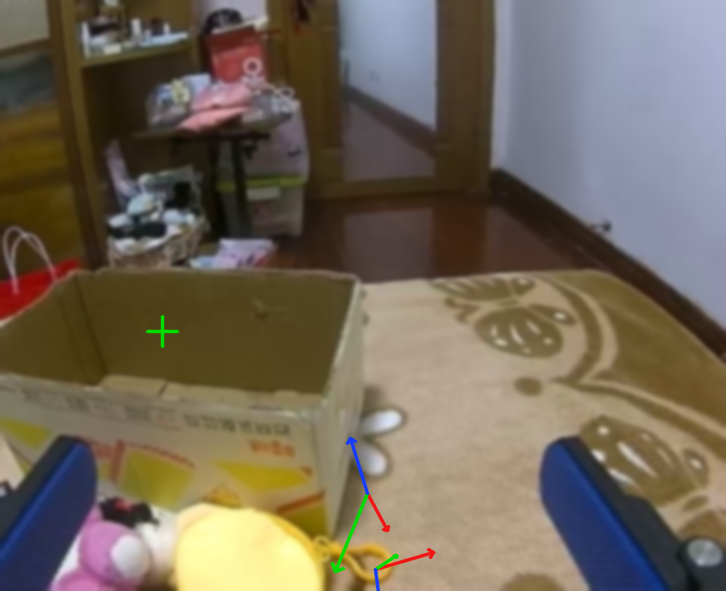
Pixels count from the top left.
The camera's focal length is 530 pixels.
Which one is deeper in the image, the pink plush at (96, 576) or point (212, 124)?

Point (212, 124).

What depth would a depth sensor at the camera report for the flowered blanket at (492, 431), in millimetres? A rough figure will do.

Approx. 371mm.

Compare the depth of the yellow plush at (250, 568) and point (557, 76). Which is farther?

Point (557, 76).

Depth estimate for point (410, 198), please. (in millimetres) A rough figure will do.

Approx. 2232mm.

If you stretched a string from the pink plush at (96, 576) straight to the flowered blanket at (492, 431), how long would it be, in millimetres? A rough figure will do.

Approx. 281mm.

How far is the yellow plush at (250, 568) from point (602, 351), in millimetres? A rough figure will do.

Approx. 375mm.

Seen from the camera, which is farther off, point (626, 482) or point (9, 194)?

Point (9, 194).

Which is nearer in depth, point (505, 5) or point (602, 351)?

Point (602, 351).

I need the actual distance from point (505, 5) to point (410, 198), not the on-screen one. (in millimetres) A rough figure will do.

Approx. 943mm.

